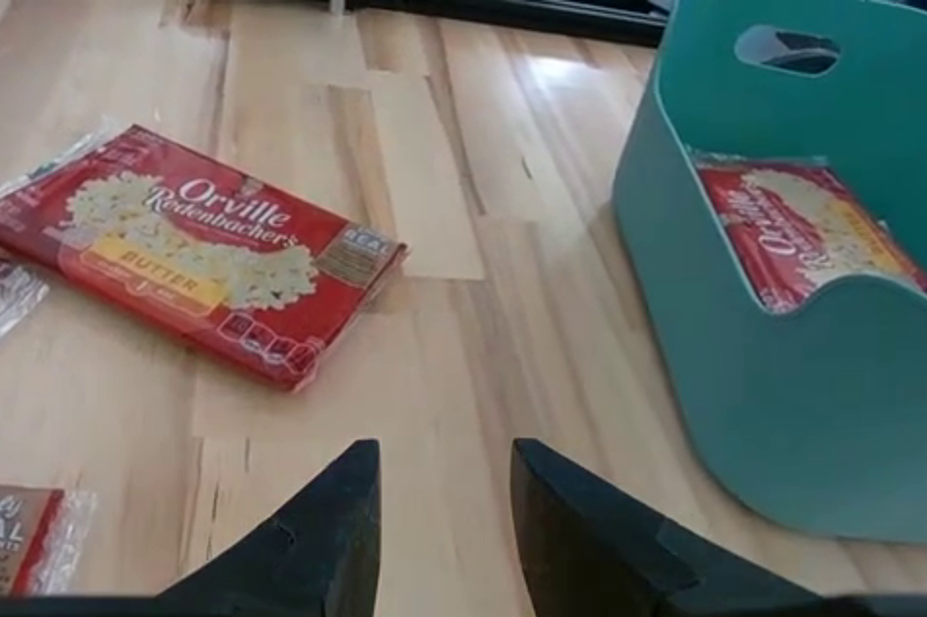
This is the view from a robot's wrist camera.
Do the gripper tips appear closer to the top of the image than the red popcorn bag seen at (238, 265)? Nope.
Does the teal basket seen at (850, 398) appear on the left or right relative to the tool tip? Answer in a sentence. The lateral correction needed for the teal basket seen at (850, 398) is to the right.
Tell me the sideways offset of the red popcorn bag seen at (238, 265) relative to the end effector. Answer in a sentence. The side-to-side move that centers the gripper on the red popcorn bag seen at (238, 265) is 0.08 meters left.
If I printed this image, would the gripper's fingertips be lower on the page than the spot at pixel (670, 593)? Nope.
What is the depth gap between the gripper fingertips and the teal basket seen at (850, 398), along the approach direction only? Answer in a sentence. Depth-wise, along the approach, the teal basket seen at (850, 398) lies in front of the fingers by 0.08 meters.
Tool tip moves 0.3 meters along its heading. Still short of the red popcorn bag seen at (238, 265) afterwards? nope
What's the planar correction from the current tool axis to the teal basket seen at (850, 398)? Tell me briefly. It's 0.13 meters right and 0.03 meters down.
